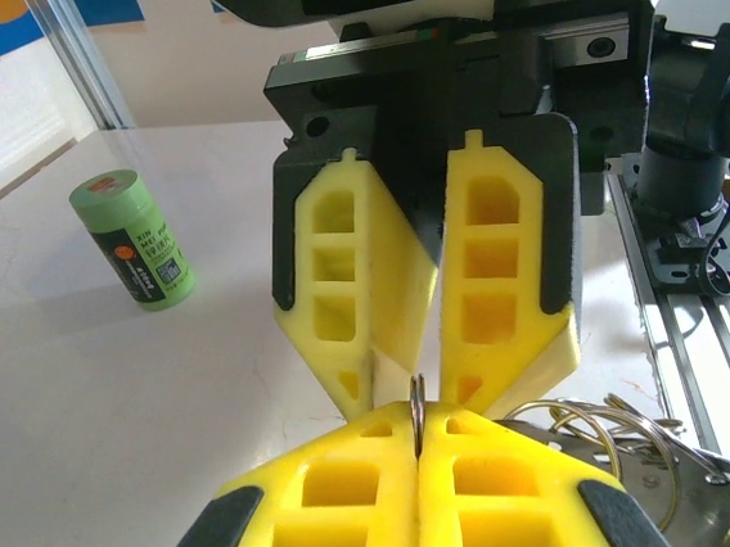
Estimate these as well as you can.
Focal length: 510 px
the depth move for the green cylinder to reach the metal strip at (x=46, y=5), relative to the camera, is farther
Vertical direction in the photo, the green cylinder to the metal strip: up.
